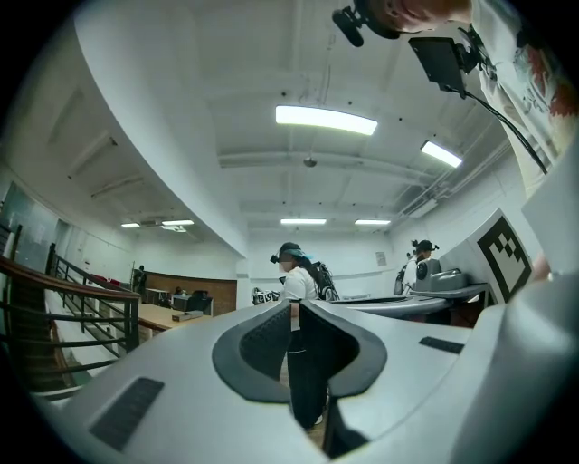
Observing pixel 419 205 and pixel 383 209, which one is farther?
pixel 383 209

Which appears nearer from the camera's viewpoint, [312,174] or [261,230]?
[312,174]

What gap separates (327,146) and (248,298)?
4.627 meters

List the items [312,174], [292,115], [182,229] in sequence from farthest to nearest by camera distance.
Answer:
1. [182,229]
2. [312,174]
3. [292,115]

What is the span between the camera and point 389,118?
1.698 metres

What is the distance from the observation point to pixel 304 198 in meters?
3.700

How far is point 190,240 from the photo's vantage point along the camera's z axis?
4576 mm

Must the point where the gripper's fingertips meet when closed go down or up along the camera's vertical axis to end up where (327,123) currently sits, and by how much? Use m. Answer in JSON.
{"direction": "up", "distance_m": 1.299}

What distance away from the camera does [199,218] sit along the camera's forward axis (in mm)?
1890

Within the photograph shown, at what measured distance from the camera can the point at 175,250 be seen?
4.363m

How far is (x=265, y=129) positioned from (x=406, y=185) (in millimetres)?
3878

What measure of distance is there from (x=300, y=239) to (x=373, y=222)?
96.90 inches

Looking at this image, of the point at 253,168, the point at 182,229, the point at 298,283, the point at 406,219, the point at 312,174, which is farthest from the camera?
the point at 406,219

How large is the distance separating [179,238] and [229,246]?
324.1 cm

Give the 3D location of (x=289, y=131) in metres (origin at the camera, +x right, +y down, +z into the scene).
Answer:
(-0.091, -1.757, 2.089)

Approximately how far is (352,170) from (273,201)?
2197 mm

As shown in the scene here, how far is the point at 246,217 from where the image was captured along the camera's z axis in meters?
4.260

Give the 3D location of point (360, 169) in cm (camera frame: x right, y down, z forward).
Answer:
(144.5, -136.0, 267.7)

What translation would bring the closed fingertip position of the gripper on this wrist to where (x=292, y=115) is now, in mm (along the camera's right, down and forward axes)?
(-26, -1331, 1126)

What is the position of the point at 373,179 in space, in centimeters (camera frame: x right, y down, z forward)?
(198.9, -131.9, 306.2)

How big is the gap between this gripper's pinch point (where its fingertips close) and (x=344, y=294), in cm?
513.3

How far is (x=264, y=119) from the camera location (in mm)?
1869

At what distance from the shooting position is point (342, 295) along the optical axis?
4.409 m

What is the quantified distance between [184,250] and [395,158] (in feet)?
23.657

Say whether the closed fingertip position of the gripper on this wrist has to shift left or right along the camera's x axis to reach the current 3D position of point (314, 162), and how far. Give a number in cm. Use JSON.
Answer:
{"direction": "right", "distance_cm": 28.6}

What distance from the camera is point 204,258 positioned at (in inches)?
173.85

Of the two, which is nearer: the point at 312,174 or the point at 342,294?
the point at 312,174
